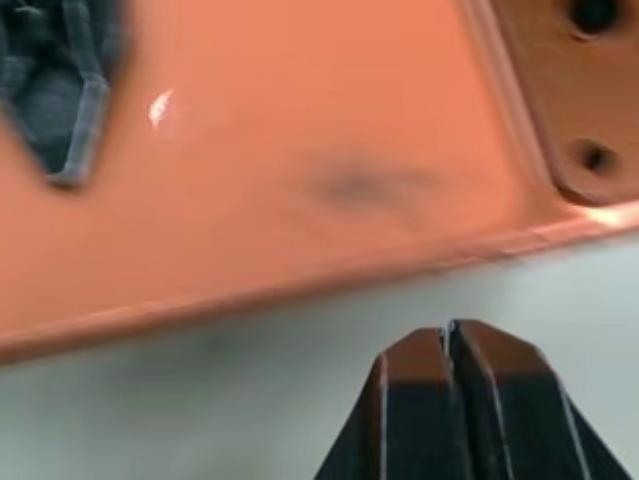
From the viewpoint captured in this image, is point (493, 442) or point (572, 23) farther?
point (572, 23)

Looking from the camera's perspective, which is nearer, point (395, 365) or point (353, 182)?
point (395, 365)

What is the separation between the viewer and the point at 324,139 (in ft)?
0.445

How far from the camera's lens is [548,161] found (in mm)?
136

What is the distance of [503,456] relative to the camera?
2.57 inches

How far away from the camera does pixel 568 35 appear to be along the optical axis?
0.479 ft

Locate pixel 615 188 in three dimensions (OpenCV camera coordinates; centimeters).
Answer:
(5.1, -0.9, 13.4)

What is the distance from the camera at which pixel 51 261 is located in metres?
0.128

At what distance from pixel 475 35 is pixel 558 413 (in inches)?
3.62

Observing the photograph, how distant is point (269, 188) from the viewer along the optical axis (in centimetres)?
13.2

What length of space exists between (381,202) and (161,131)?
3.9cm

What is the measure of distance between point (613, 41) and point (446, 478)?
109 millimetres

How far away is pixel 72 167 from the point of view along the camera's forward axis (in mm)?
132

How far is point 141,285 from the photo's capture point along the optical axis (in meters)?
0.126

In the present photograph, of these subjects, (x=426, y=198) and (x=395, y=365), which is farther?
(x=426, y=198)

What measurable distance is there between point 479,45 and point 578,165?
0.028m

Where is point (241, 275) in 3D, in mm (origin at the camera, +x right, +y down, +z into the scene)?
(-12, 6, 125)
